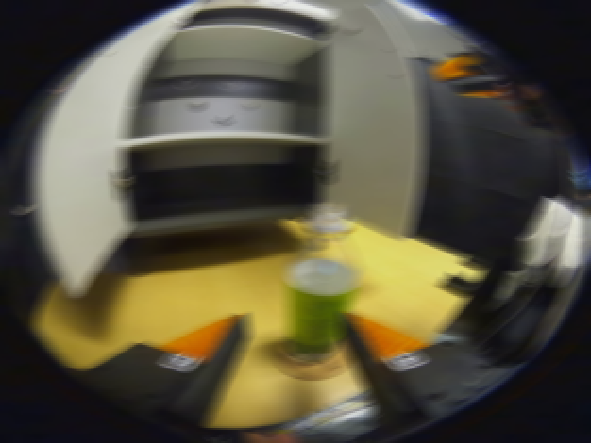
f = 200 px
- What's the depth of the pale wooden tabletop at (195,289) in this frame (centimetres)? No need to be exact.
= 34
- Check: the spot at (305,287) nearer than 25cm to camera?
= yep
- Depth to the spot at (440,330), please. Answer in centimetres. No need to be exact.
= 24
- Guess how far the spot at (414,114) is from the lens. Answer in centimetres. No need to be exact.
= 24
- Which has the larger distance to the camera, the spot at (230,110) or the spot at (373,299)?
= spot at (230,110)
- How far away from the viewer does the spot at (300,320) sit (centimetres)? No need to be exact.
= 18
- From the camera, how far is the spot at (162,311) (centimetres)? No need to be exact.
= 26
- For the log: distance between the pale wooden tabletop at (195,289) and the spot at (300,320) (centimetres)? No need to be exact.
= 27
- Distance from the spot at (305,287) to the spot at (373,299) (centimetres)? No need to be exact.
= 27
